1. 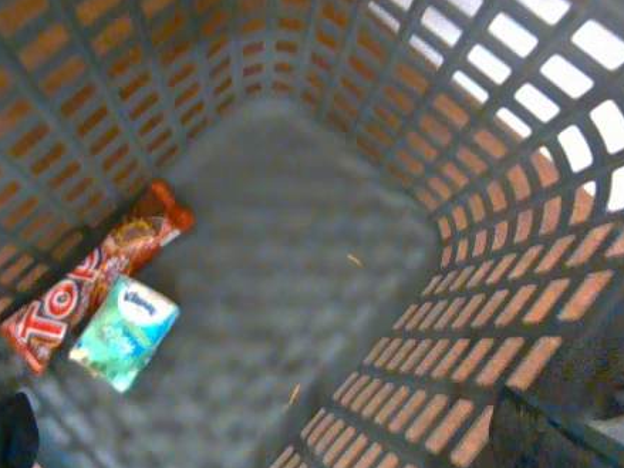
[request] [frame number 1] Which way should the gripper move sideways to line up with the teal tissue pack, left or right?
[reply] left
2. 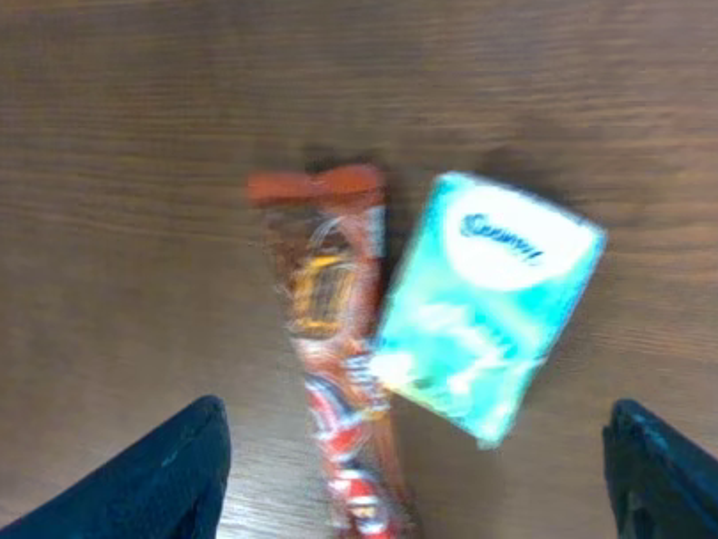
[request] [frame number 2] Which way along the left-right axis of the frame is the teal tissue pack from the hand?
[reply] right
